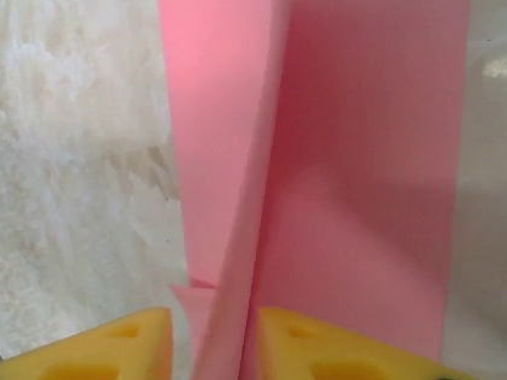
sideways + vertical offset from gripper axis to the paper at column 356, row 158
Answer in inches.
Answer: It's 1.3 in right and 0.9 in up in the gripper's frame.
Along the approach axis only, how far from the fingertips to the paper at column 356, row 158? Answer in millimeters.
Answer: Around 29 mm to go.
